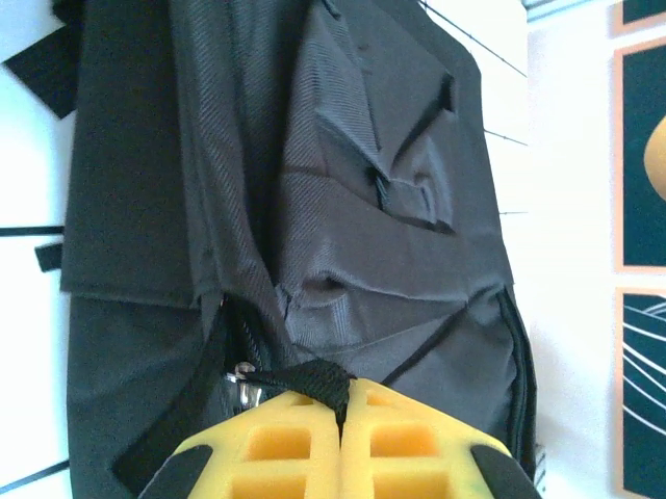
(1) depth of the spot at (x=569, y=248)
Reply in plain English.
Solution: Close to 649 mm.
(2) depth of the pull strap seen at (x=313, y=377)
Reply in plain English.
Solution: Close to 87 mm.
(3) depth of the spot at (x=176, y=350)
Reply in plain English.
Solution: Close to 160 mm.
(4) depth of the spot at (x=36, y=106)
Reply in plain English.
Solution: Close to 164 mm.
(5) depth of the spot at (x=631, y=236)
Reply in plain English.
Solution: Close to 600 mm.
